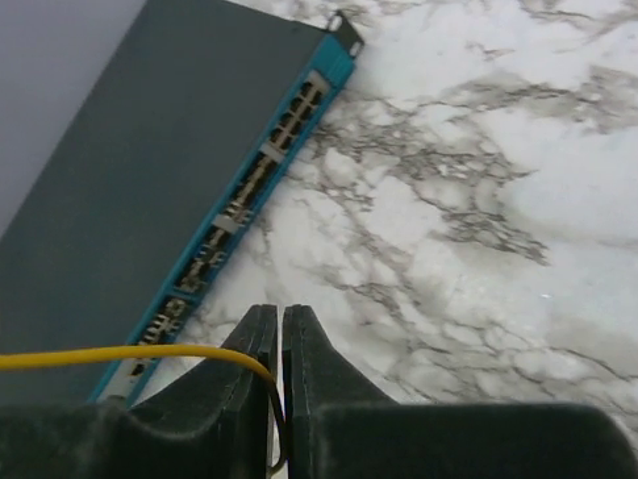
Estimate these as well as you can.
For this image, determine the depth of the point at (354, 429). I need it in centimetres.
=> The depth is 3.3 cm.
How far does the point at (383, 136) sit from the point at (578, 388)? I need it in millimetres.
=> Roughly 210 mm.
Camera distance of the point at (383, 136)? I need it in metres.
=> Approximately 0.381 m.
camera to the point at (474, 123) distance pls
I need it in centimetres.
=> That's 34.4 cm.
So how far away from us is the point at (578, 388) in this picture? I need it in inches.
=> It's roughly 10.3 in from the lens.
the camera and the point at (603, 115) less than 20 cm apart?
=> no
